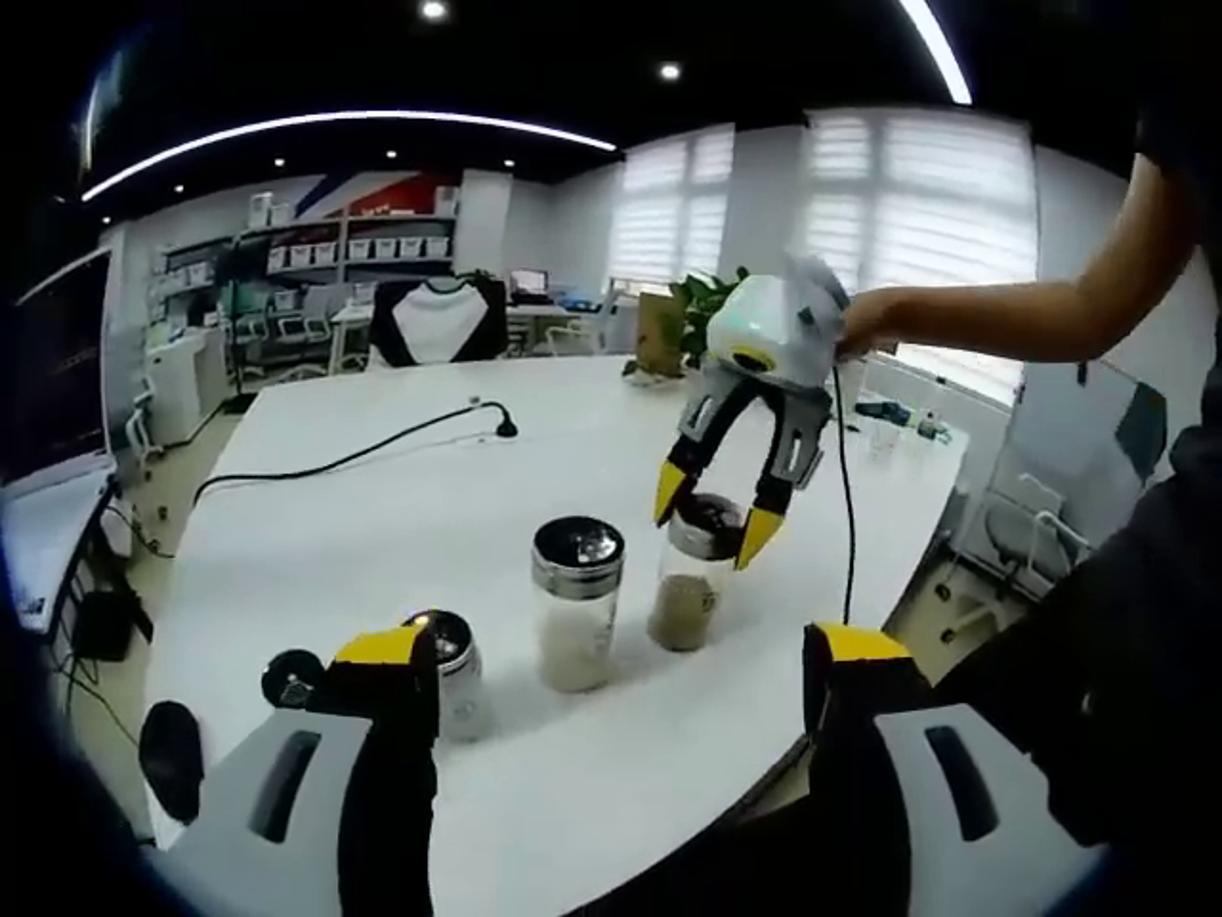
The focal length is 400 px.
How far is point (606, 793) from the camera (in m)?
0.176
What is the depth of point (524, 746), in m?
0.200
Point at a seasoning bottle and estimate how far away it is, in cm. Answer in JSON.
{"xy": [707, 524], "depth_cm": 26.7}
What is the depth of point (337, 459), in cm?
49.1
